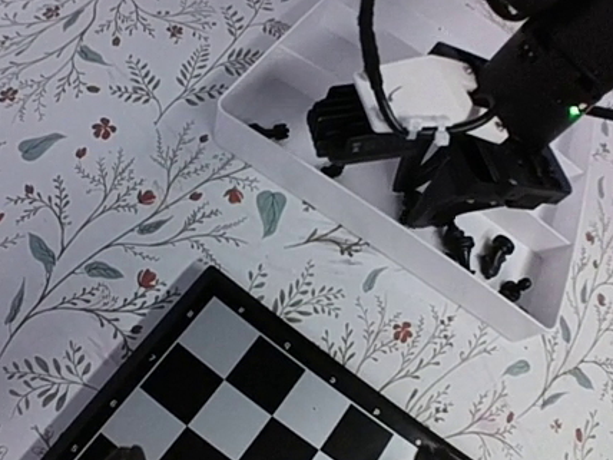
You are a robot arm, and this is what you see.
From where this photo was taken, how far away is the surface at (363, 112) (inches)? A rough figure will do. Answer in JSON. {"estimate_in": 9}
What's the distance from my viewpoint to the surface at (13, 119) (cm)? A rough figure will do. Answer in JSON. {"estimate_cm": 29}
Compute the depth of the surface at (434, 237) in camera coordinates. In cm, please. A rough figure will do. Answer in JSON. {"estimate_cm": 33}
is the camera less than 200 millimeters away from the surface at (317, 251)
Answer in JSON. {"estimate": false}
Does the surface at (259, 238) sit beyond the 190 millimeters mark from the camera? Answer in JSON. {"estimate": true}
